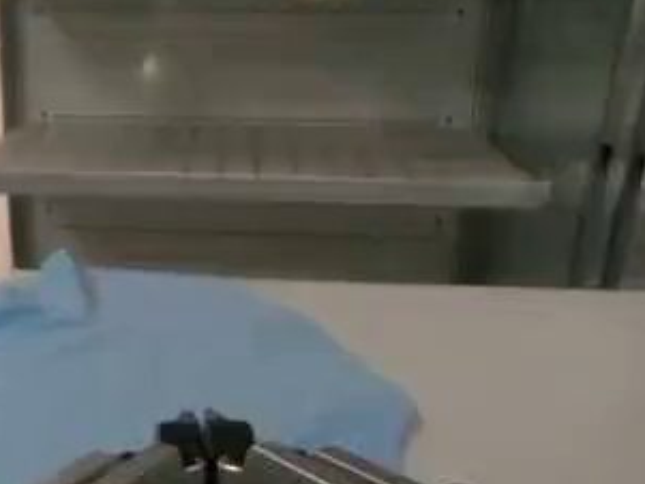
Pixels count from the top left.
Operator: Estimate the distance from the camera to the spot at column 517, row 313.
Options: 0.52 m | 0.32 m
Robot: 0.52 m
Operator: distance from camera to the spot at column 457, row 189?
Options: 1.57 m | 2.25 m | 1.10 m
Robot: 1.10 m
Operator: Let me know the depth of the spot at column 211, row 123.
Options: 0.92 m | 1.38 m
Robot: 1.38 m
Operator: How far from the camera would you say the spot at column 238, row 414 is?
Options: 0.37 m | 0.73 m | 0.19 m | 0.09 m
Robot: 0.37 m
